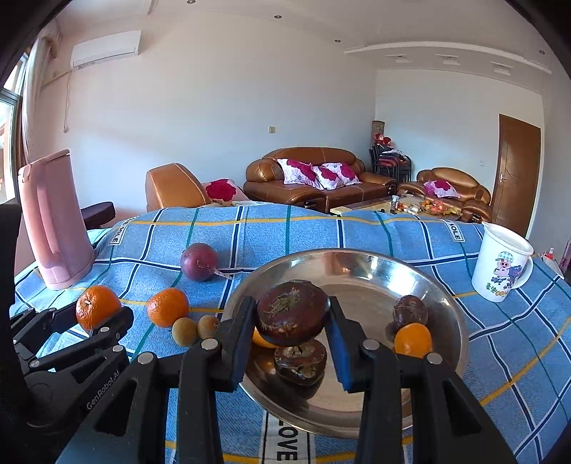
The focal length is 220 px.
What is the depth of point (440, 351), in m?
0.154
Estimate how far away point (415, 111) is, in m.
3.052
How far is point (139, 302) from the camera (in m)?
0.233
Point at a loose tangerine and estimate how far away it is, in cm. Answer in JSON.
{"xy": [168, 307], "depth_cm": 19.1}
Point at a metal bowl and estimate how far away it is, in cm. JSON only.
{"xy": [442, 314], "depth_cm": 18.2}
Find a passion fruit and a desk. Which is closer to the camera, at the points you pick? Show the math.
Passion fruit: at (198, 261), depth: about 26.2 cm
Desk: at (321, 232), depth: about 31.7 cm
Compare the depths: 26.2 < 31.7
Closer to the camera: passion fruit
